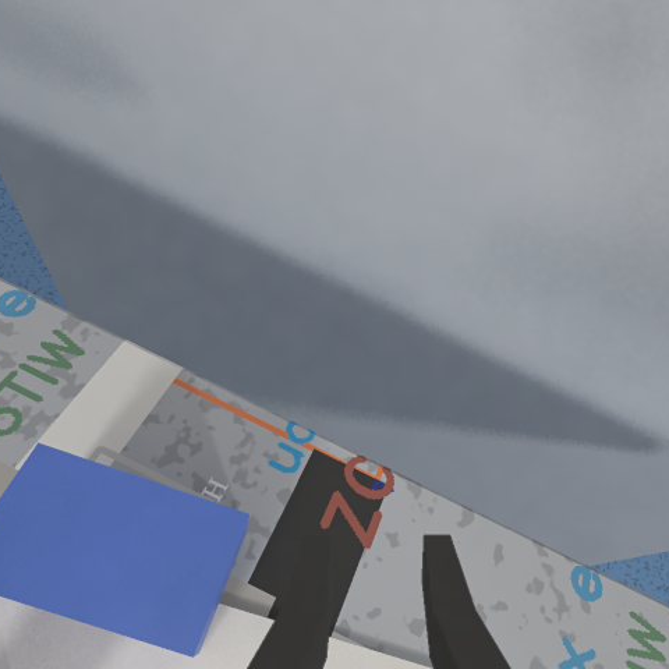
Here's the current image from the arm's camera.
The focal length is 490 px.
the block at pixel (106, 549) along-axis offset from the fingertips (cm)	4.0
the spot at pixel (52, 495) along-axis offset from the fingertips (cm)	5.0
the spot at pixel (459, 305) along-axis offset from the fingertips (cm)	29.7
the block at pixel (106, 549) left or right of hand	left
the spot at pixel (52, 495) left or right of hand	left
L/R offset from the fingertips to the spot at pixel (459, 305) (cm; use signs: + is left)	-6.8
